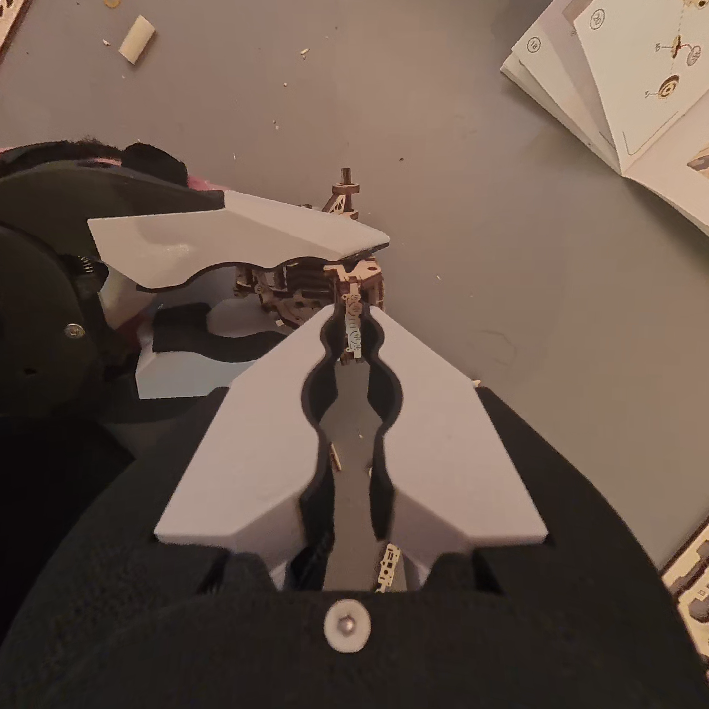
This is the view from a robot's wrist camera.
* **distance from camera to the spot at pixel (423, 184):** 9.2in.
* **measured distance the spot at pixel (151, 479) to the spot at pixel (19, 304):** 3.7in.
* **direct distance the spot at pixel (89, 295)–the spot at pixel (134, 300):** 1.0in.
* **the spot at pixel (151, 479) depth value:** 2.8in.
